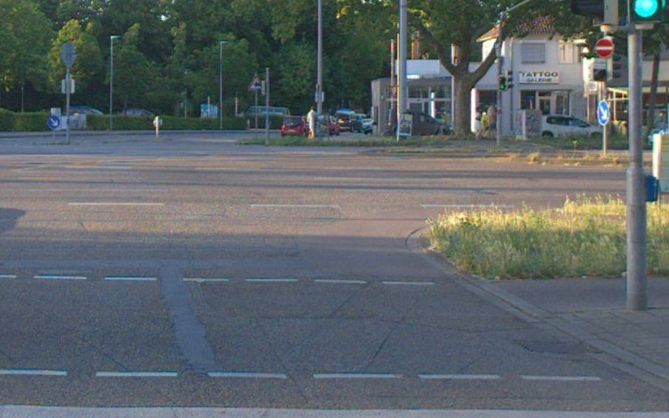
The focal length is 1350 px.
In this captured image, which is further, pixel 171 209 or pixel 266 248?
pixel 171 209

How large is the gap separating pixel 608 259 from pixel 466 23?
56724 mm

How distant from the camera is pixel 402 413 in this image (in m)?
7.47

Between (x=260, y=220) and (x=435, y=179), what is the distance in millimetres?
9279

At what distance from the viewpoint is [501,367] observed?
894 centimetres

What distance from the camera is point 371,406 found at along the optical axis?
7671 millimetres

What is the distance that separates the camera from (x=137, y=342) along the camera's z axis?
947cm

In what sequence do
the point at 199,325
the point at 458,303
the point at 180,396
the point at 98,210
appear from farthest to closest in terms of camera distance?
the point at 98,210
the point at 458,303
the point at 199,325
the point at 180,396

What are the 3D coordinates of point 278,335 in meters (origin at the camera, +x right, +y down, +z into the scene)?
(-0.41, 0.88, 9.96)

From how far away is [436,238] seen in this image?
55.4 feet

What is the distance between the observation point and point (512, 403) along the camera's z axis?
7888mm

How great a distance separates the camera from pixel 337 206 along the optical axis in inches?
876

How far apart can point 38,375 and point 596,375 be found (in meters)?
3.51

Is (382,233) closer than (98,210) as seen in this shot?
Yes

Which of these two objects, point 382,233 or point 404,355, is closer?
point 404,355

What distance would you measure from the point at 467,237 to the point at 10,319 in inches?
283

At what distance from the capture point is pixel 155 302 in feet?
37.1

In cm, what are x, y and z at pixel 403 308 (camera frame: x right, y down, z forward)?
(56, 79, 1149)

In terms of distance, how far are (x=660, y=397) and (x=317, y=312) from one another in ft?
12.1

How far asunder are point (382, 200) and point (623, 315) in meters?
12.5

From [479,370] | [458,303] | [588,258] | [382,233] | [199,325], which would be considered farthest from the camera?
[382,233]

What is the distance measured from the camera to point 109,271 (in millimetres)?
13191

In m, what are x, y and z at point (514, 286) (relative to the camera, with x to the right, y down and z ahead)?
(1.69, 0.69, 13.11)
